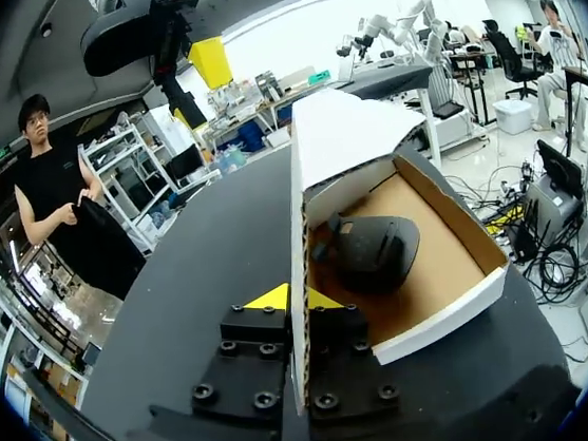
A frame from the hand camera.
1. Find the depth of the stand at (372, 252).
Around 0.18 m
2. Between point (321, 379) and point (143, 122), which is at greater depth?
Point (143, 122)
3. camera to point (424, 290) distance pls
Around 0.15 m
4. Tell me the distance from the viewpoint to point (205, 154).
Around 4.10 m
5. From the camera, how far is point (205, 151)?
Around 4.15 m
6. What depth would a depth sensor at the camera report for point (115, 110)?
Around 3.00 m
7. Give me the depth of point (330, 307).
Around 0.09 m
